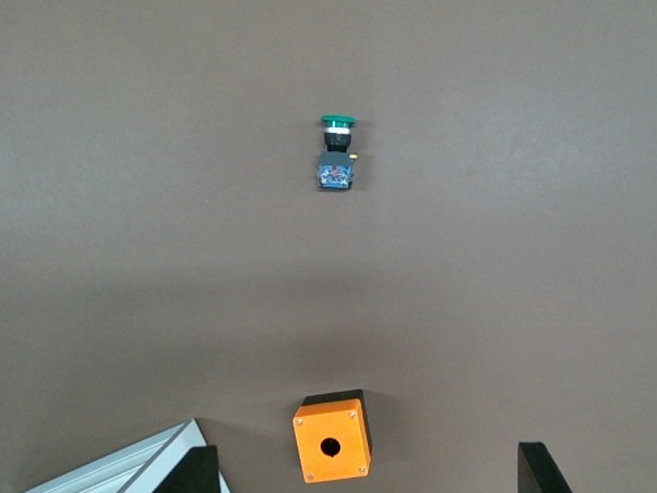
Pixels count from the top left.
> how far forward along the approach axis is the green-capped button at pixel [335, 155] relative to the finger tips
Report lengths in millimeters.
408 mm.
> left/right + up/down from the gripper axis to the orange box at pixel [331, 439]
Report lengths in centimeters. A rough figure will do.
Shift 6 cm to the left and 18 cm down.
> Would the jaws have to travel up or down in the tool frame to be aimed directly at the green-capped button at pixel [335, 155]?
Move the gripper up.
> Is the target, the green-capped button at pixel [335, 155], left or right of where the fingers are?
From what I can see, left.
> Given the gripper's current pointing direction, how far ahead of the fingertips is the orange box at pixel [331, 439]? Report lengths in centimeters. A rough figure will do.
39 cm ahead.
